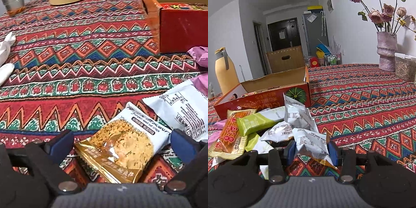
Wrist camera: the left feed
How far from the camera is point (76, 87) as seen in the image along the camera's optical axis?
0.23 meters

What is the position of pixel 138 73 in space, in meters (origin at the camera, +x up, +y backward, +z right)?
(0.039, -0.232, 0.044)

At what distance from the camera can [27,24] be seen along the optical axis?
0.43m

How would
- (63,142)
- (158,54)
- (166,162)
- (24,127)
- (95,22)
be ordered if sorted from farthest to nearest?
1. (95,22)
2. (158,54)
3. (24,127)
4. (166,162)
5. (63,142)

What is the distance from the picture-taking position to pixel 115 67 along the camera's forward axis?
0.24 metres

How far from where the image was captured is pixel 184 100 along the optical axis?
156 mm

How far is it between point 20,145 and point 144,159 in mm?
127

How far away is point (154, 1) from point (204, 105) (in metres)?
0.17

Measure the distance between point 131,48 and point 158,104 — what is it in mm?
136

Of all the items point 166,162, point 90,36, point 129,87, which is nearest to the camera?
point 166,162

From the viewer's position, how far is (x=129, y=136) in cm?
15.5

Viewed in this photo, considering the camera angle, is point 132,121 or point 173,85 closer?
point 132,121

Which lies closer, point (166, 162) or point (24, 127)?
point (166, 162)

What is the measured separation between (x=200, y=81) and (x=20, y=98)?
0.729 feet

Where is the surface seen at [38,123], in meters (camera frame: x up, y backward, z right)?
(-0.023, -0.199, -0.074)

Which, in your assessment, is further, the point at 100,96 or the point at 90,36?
the point at 90,36

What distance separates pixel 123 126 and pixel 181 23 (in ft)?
0.52

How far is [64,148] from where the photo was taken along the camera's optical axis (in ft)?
0.42

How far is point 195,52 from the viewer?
0.23 meters

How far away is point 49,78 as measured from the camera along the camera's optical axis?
254 millimetres

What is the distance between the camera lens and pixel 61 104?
21.5 centimetres

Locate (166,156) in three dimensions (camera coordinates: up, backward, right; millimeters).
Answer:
(-47, -152, 53)

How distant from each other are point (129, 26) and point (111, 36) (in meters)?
0.05
